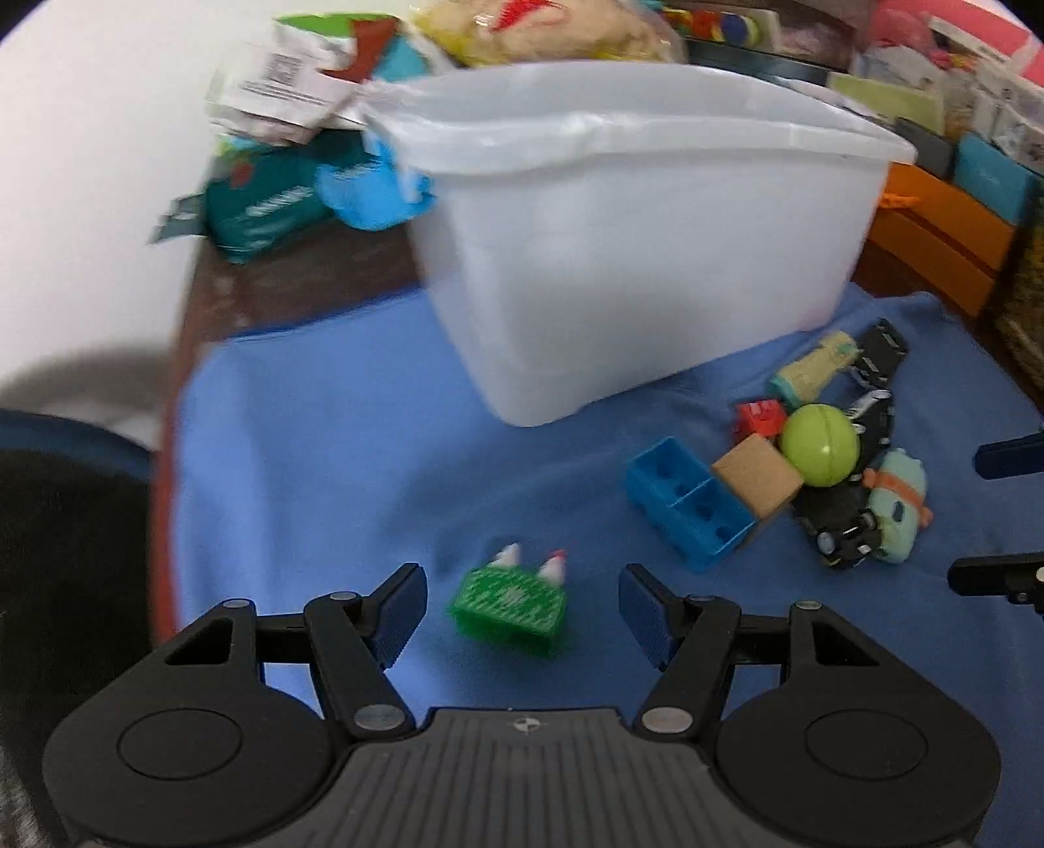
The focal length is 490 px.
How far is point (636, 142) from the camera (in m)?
0.12
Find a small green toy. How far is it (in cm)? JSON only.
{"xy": [509, 603], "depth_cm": 15.2}
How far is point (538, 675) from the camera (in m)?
0.16
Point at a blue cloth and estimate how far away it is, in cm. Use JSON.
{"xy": [326, 456], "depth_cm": 22.1}
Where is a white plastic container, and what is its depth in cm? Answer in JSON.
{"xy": [626, 248], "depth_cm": 16.1}
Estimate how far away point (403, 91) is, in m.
0.21
